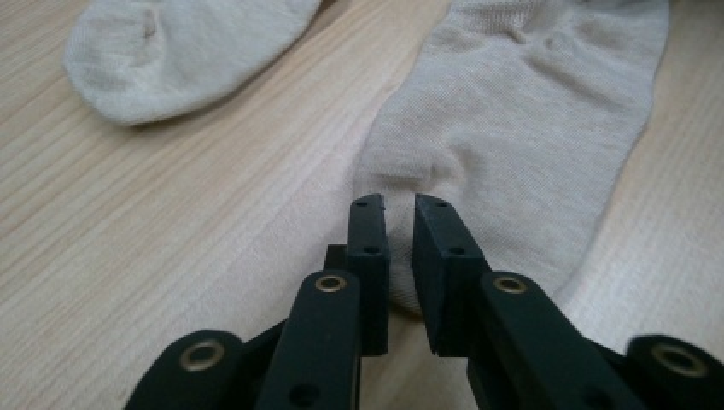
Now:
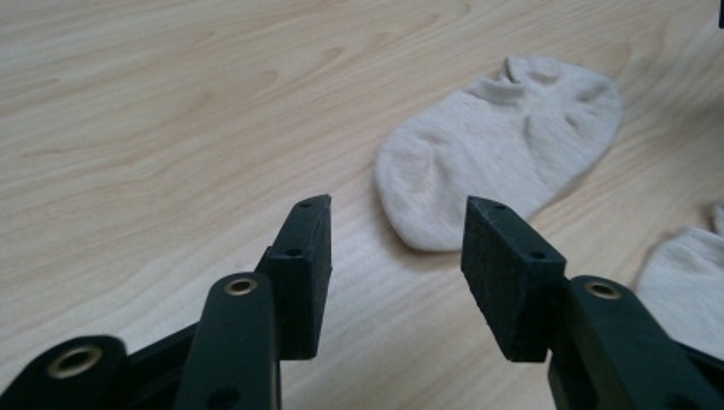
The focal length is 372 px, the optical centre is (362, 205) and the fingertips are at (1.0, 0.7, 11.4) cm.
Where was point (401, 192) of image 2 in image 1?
[119, 70]
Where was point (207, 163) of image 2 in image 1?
out of view
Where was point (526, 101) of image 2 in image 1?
out of view
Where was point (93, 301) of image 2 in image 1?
out of view
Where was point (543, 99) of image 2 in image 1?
out of view
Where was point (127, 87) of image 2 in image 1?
out of view
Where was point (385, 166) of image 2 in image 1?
[81, 41]
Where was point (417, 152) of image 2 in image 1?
[128, 16]
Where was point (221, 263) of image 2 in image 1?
out of view
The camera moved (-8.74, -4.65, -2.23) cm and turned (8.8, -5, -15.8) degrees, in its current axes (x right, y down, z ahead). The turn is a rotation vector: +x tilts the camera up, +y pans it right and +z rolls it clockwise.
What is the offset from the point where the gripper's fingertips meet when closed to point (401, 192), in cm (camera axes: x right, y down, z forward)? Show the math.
Match in image 1: (119, 70)
Lens distortion: small
Corrected for the turn = (119, 70) rotated by (-8.8, 5, 15.8) degrees = (207, 86)
Disparity in x = 207 - 401 = -194 px
Pixels from centre = 207 - 362 = -155 px
Depth = (focal length * move right - pixels from centre * move ahead) / disparity = (372 * (-8.74) - (-155) * (-2.23)) / (-194) = (-3251.28 - 345.65) / (-194) = -3596.93 / (-194) = 18.5 cm
Right of the camera = (x - centre x) * depth / focal length = (401 - 362) * 18.5 / 372 = 1.9 cm
Down from the camera = (y - centre y) * depth / focal length = (192 - 205) * 18.5 / 372 = -0.6 cm
Offset = (right, down, depth) - fingertips = (1.9, -0.6, 18.5) - (1.0, 0.7, 11.4) = (0.9, -1.3, 7.1) cm
Between the fingers? no
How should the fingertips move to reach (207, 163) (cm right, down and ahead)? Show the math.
Match in image 1: out of view, so can't triangulate
Depth by eye ~ 19.3 cm
Right of the camera = (x - centre x) * depth / focal length = (207 - 362) * 19.3 / 372 = -8.0 cm
Down from the camera = (y - centre y) * depth / focal length = (163 - 205) * 19.3 / 372 = -2.2 cm
Offset = (right, down, depth) - fingertips = (-8.0, -2.2, 19.3) - (1.0, 0.7, 11.4) = (-9.0, -2.9, 7.9) cm
Between the fingers? no
